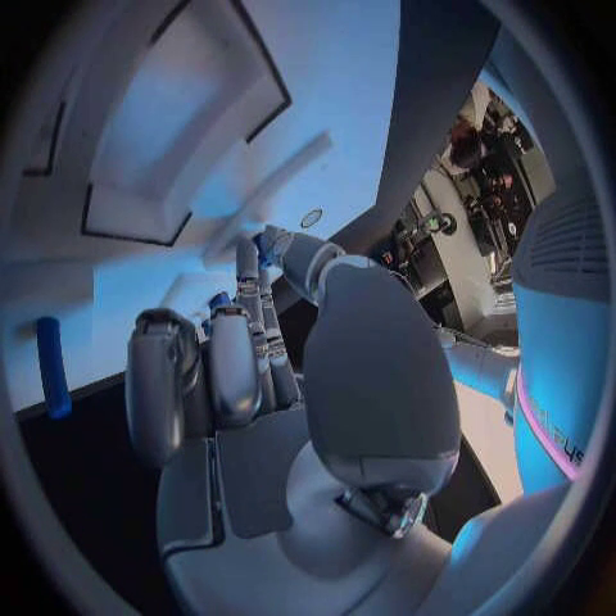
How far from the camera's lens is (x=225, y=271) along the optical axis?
0.485 feet

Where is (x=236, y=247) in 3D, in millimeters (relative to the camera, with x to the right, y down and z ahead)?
(-52, -36, 123)

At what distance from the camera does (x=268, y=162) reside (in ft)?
0.257

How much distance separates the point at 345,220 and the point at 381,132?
0.118 metres

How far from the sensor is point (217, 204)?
0.083 metres

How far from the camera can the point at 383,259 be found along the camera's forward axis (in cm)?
63.4

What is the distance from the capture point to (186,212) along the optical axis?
57mm

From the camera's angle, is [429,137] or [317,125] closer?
[317,125]

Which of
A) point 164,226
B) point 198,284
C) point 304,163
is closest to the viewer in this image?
point 164,226

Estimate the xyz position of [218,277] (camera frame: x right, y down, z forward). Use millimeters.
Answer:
(-81, -22, 152)

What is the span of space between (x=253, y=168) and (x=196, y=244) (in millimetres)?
55

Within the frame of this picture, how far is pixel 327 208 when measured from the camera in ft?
0.525

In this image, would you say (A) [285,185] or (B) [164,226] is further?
(A) [285,185]

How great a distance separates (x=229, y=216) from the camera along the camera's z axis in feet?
0.315

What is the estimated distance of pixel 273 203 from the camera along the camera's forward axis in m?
0.108

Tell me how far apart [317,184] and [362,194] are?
3.41 inches

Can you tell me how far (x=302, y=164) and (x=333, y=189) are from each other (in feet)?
0.168

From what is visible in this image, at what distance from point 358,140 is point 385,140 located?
0.034 meters

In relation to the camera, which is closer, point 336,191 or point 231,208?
point 231,208

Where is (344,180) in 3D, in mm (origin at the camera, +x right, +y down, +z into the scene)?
(34, -87, 132)

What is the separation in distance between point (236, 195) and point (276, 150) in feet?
0.097

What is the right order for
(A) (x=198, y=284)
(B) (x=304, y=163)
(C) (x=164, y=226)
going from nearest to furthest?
1. (C) (x=164, y=226)
2. (B) (x=304, y=163)
3. (A) (x=198, y=284)

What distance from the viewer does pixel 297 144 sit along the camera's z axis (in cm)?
7.8
